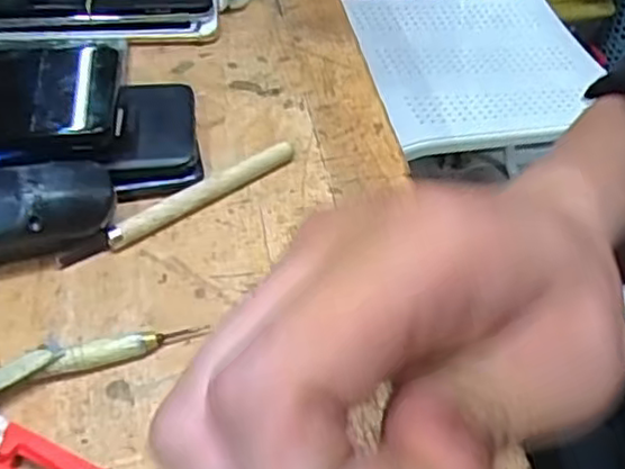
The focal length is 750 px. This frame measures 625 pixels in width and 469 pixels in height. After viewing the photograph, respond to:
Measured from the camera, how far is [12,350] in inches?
12.39

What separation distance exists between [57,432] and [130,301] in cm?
6.5

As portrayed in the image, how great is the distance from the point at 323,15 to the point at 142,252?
247 millimetres

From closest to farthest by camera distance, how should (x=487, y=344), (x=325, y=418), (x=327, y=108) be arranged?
(x=325, y=418) → (x=487, y=344) → (x=327, y=108)

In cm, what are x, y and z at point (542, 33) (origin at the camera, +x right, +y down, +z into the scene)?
(37.6, -33.0, 118.9)

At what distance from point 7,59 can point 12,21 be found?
0.105 metres

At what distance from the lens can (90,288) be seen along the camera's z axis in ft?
1.104

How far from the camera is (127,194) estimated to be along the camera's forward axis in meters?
0.376

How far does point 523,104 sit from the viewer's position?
100.3 cm

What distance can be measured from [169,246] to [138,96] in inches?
3.91

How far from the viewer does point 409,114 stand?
94.9 centimetres

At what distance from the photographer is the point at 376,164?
15.87 inches

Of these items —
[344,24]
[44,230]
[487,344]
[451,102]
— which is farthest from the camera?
[451,102]

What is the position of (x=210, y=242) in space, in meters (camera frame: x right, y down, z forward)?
(-0.048, 0.004, 0.359)

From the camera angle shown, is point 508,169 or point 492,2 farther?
point 508,169

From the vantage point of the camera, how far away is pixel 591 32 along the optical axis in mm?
1641

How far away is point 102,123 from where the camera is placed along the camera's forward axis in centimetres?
35.5

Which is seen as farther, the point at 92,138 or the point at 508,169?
the point at 508,169

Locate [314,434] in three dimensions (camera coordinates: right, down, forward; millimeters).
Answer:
(0, 31, 118)

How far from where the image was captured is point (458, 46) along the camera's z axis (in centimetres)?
110.3

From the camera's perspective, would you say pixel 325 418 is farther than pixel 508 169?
No

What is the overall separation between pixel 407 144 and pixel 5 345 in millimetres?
655

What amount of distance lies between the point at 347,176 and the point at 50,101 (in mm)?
149
